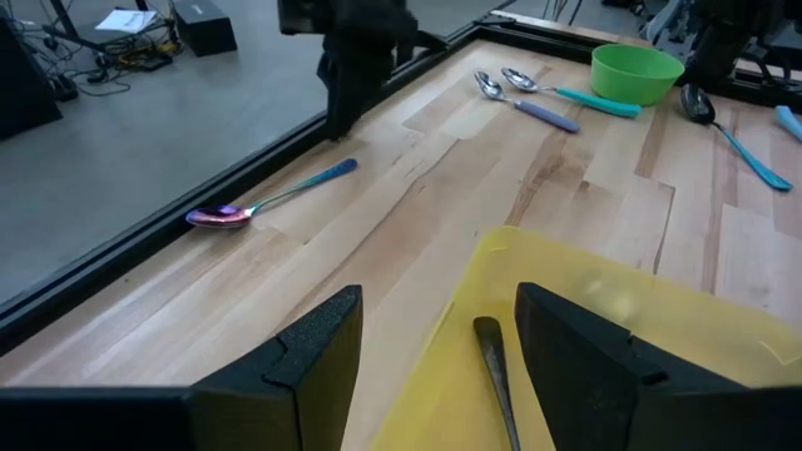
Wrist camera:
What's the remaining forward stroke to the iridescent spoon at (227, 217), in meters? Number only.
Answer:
0.241
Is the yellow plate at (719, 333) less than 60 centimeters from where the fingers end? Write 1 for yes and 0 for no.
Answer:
1
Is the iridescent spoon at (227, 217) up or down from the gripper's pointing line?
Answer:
down
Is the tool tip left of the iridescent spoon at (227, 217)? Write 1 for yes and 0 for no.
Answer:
0
